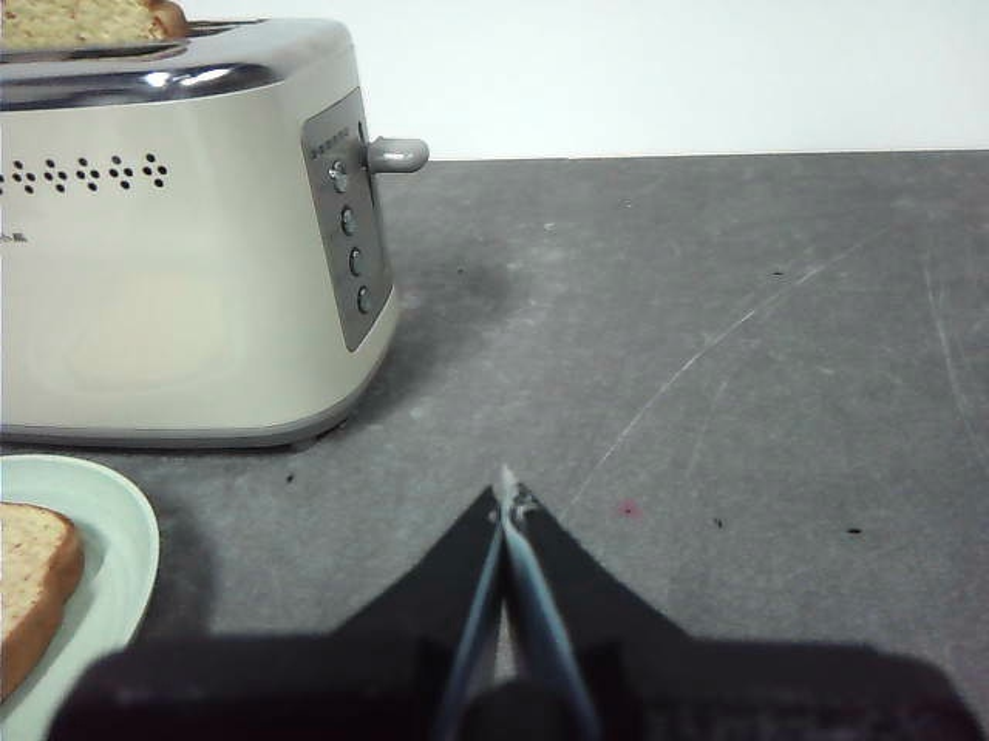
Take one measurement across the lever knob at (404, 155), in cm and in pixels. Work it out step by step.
True span: about 3.0 cm
Endpoints: (367, 155), (428, 155)
Span in the image = 428 - 367 = 61 px
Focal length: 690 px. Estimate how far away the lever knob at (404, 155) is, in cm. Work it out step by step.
Distance = focal length * true span / span in the image = 690 * 3.0 / 61 = 33.9 cm
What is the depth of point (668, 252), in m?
0.53
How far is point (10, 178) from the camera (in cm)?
27.0
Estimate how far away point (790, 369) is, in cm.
38.4
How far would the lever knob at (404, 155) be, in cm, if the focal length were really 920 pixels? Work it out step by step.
Distance = focal length * true span / span in the image = 920 * 3.0 / 61 = 45.2 cm
